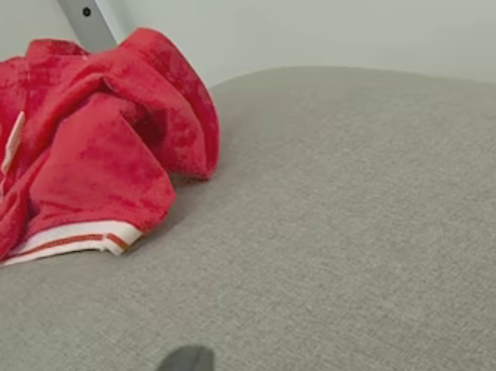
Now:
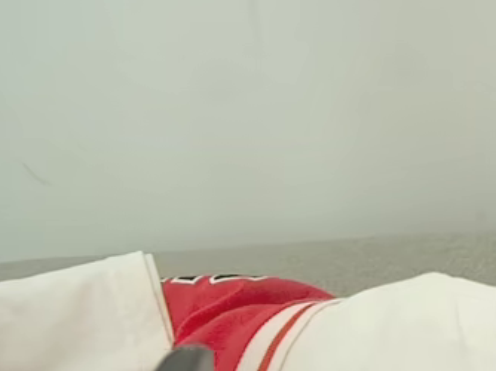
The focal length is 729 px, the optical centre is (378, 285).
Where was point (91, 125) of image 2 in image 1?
out of view
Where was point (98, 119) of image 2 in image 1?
out of view
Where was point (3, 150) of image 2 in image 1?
out of view
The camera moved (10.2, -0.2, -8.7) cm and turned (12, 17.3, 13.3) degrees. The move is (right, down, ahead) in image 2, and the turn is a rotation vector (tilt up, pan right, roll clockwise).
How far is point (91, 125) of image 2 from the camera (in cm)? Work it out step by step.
Same point in image 1: out of view, so can't triangulate
Estimated depth ≈ 64.8 cm
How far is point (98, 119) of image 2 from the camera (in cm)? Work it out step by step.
Same point in image 1: out of view, so can't triangulate
Estimated depth ≈ 64.1 cm
